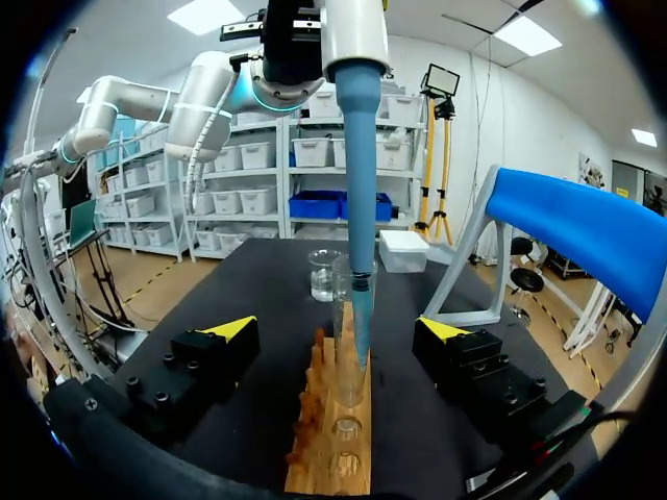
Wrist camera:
Is the surface at (221, 254) at a shallower depth than the surface at (442, 115)? Yes or no?
Answer: No.
Give me the direct distance from the surface at (184, 242) to the surface at (322, 153). Round it. Use a full sentence.
Answer: The real-world distance between the surface at (184, 242) and the surface at (322, 153) is approximately 6ft.
How far away from the viewer does the surface at (322, 153) sit? Round it. Use a full sentence.
Answer: The picture puts the surface at (322, 153) at a depth of 5ft.
Relative to the camera, is the surface at (184, 242) farther off than the surface at (425, 64)? Yes or no?
Answer: Yes.
Please report the distance between the lens and the surface at (170, 159). Round it. Use a full sentence.
Answer: The camera sees the surface at (170, 159) at a depth of 6ft.
Is the surface at (421, 149) less than 11ft away from where the picture was taken? Yes or no?
Answer: Yes.
